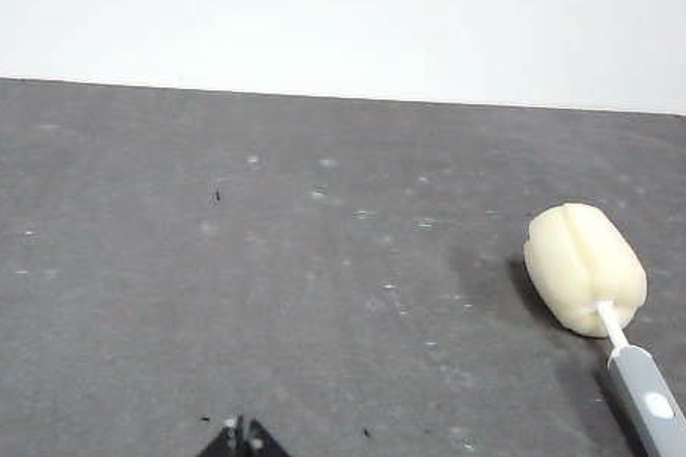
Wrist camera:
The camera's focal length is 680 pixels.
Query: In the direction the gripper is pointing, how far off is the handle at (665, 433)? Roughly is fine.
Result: 0.14 meters ahead.
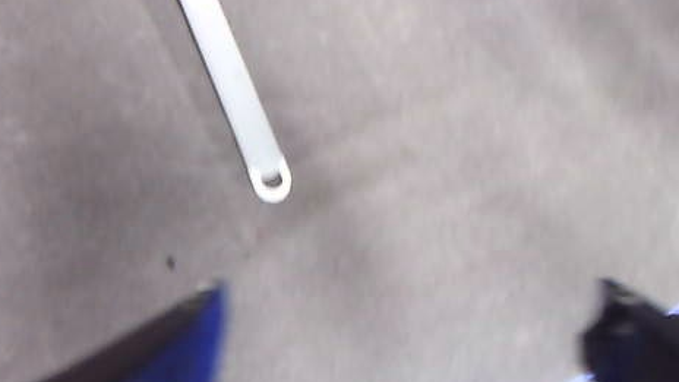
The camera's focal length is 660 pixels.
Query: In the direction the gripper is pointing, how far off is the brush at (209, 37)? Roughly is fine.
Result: 0.24 meters ahead.
